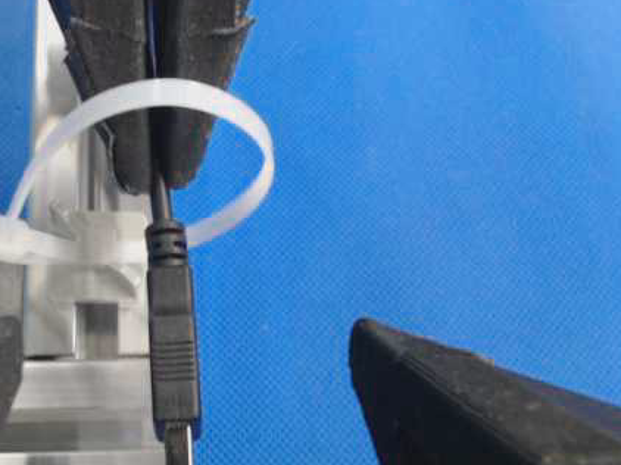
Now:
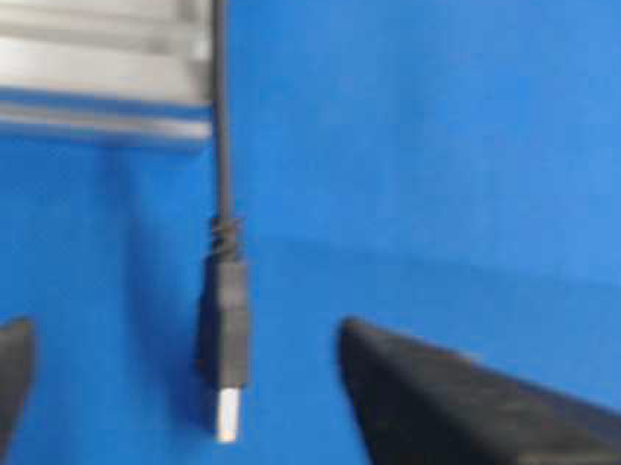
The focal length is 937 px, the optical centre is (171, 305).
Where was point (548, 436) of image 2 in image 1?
on the gripper
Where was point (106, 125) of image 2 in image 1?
out of view
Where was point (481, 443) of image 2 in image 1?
on the gripper
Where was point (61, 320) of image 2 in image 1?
out of view
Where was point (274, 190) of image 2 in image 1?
out of view
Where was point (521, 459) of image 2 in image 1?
on the gripper
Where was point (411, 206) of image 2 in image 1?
out of view
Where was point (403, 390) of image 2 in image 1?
on the gripper
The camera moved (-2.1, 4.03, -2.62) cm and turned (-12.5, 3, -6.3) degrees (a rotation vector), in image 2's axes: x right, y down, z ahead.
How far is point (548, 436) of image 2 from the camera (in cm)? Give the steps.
Same point in image 1: it moves with the camera, so can't triangulate
Estimated depth: about 9.4 cm
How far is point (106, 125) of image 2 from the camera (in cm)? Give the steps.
Same point in image 1: out of view, so can't triangulate
Estimated depth: about 21.2 cm
